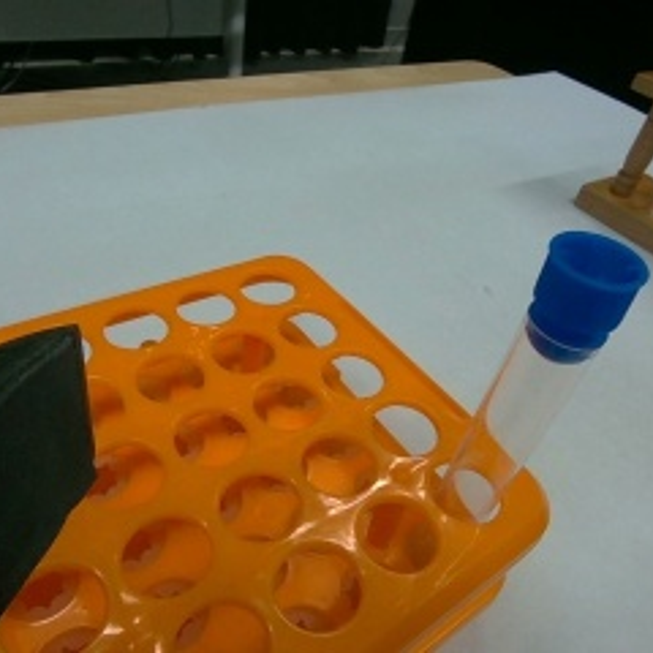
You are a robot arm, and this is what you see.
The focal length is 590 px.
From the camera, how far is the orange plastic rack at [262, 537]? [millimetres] 132
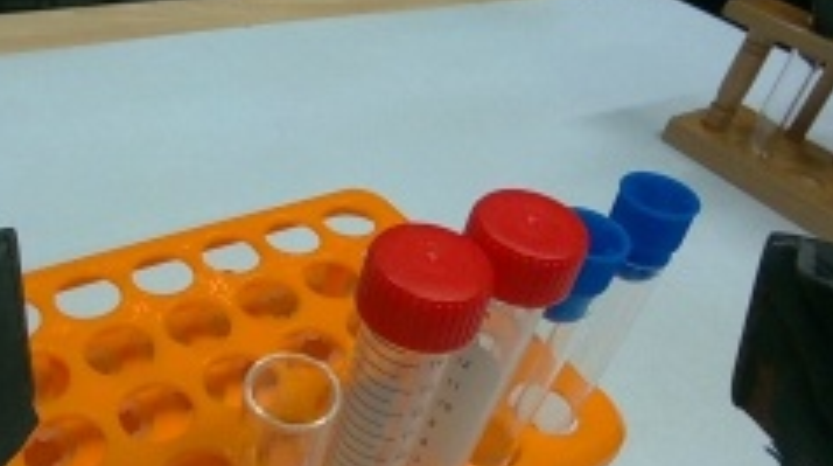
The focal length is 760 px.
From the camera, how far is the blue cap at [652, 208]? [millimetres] 154
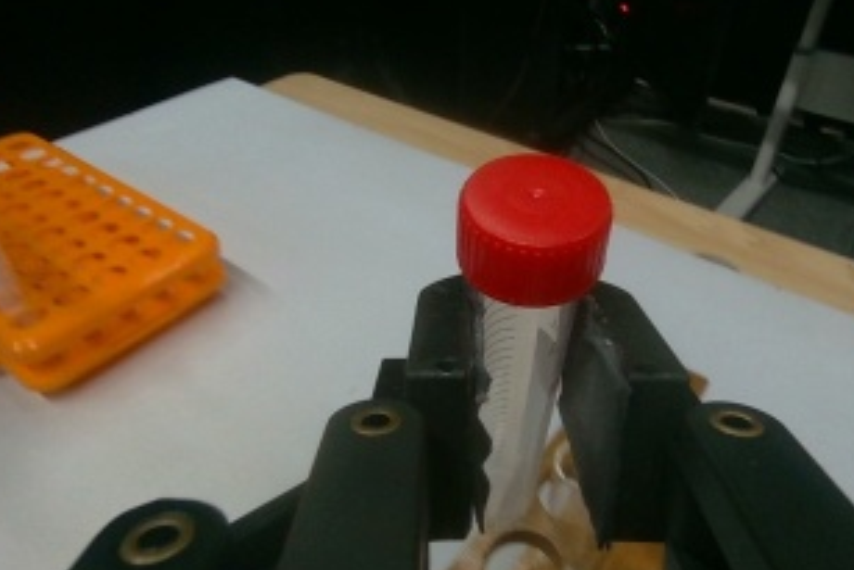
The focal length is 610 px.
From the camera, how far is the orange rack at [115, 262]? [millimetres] 347
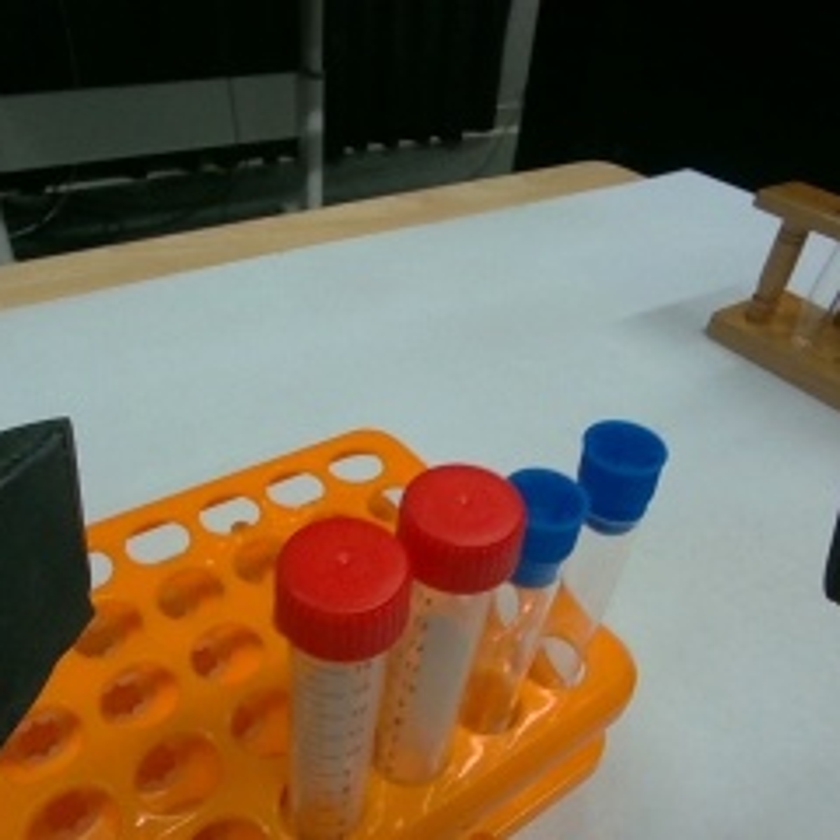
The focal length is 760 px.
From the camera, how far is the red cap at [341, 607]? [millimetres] 108
